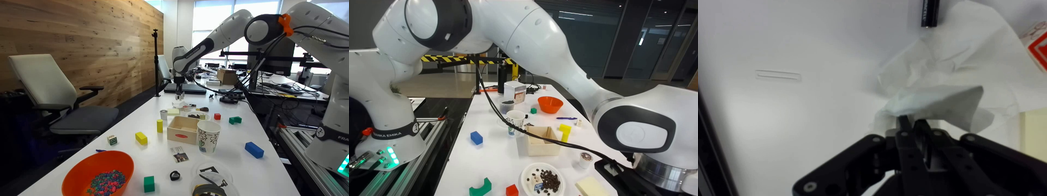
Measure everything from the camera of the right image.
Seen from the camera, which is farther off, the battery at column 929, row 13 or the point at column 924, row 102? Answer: the battery at column 929, row 13
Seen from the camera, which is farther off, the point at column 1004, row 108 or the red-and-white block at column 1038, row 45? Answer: the point at column 1004, row 108
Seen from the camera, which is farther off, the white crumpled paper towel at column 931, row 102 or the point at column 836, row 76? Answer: the point at column 836, row 76
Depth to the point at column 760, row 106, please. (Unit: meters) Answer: approx. 0.255 meters
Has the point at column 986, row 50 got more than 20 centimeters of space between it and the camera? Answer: nope
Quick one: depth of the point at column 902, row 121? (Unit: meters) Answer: approx. 0.149 meters
